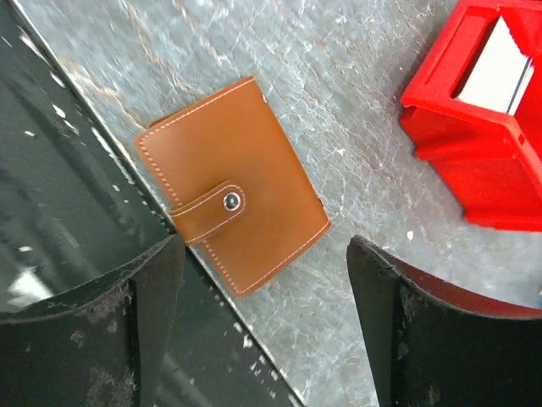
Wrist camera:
Would you say the red bin at (484, 152) sits to the left of the gripper? Format: JSON
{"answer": false}
Direction check: does moving the red bin at (484, 152) to the card holder at (223, 160) mean going left or right in the image? Format: JSON
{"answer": "left"}
Assess: does a 0.2 meters forward motion of the gripper take the fingertips past the red bin at (484, 152)? Format: JSON
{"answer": true}
